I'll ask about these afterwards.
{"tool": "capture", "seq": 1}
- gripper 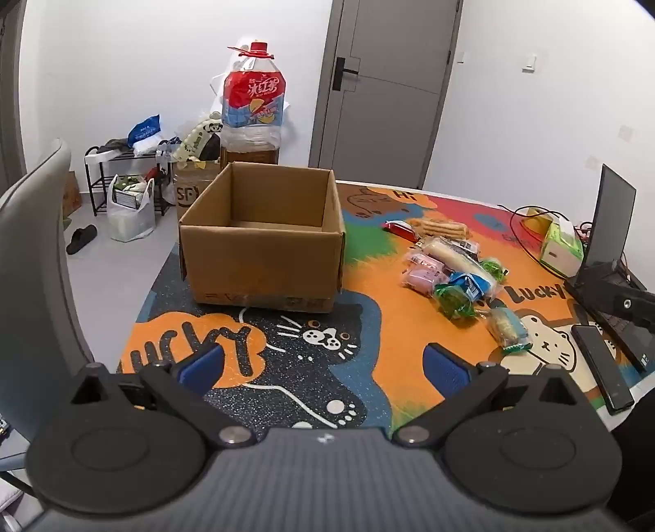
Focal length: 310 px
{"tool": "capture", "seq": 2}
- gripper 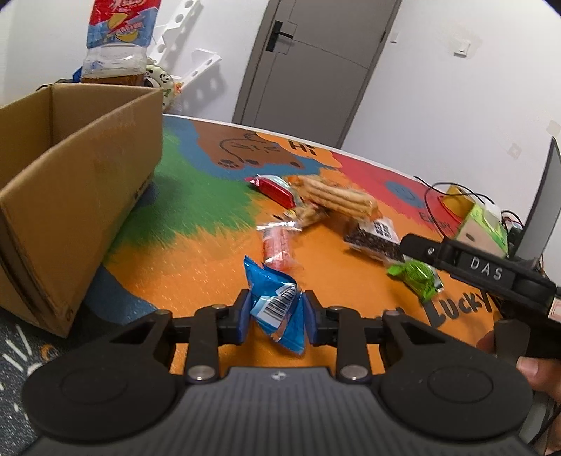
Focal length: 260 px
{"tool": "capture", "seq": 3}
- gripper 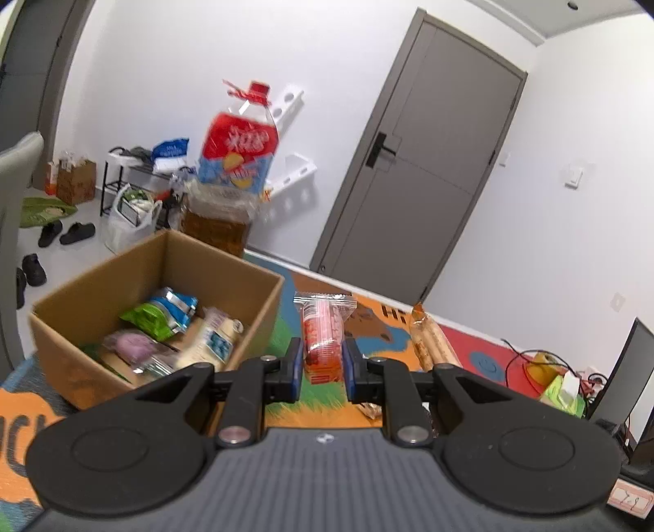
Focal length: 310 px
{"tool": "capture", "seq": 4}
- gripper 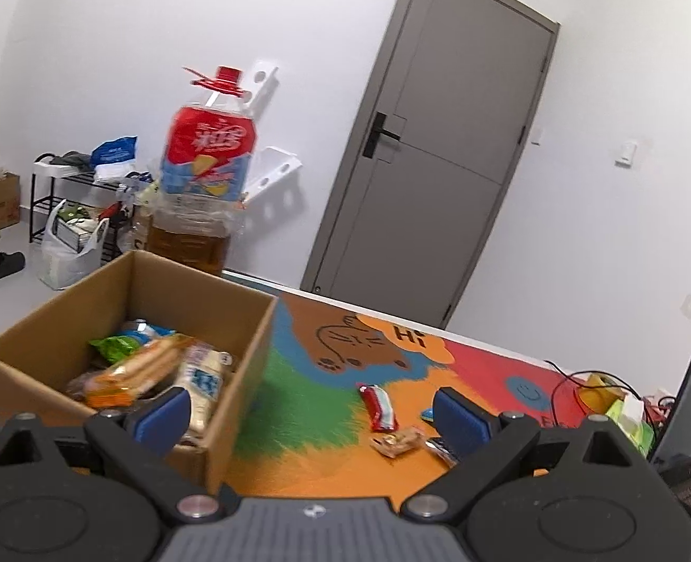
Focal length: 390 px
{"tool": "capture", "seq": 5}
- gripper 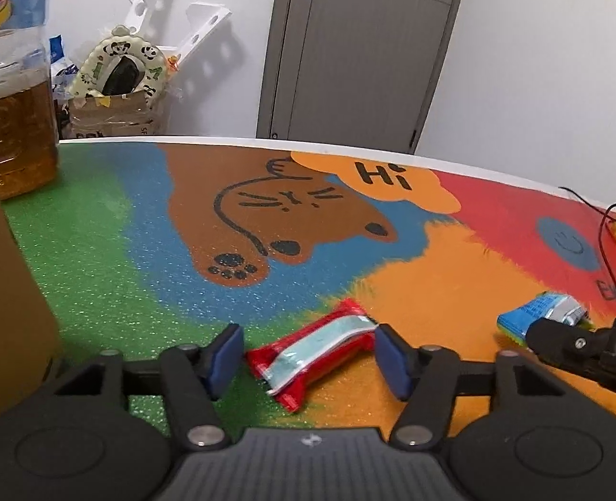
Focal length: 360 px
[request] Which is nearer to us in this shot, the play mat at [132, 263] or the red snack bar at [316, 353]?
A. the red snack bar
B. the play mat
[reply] A
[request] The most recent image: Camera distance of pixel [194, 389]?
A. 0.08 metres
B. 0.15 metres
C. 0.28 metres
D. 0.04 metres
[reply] A
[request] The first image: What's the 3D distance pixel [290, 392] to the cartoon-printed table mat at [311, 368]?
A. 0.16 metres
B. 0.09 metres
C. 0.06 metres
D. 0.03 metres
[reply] D
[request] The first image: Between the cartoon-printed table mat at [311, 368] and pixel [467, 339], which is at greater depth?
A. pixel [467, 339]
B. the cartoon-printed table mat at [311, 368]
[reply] A
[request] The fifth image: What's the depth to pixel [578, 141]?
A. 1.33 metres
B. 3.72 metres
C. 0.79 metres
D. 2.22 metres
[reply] C
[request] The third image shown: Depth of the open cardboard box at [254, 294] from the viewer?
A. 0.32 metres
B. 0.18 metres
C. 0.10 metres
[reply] A
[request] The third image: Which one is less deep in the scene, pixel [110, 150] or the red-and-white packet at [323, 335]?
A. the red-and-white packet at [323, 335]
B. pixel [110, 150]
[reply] A
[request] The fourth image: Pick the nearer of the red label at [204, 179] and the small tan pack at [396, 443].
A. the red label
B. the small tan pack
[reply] B
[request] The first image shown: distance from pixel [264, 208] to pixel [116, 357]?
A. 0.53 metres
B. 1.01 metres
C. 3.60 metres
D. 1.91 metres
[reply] B
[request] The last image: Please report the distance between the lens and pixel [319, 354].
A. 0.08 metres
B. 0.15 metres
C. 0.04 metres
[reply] B
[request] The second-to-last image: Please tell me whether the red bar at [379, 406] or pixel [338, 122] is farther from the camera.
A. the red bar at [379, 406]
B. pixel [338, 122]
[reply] B
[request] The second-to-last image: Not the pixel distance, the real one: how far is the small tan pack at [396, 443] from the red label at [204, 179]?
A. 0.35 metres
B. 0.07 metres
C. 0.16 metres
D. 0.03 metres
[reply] A
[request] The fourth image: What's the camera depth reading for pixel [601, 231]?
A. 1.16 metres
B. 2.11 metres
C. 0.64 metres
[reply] A
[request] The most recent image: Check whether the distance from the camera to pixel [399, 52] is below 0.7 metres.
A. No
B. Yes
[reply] A
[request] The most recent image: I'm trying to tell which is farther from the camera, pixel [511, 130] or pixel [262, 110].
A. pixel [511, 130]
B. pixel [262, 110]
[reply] B
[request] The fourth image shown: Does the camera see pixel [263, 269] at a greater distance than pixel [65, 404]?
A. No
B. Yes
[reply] B
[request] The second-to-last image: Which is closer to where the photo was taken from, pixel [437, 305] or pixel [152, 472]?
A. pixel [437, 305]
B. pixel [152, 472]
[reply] B
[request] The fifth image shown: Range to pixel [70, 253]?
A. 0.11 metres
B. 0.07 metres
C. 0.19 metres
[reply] C
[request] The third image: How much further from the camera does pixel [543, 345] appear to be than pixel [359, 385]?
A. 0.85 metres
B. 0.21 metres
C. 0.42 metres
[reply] A
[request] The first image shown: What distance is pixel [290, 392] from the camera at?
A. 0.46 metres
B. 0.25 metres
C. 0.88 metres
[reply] B
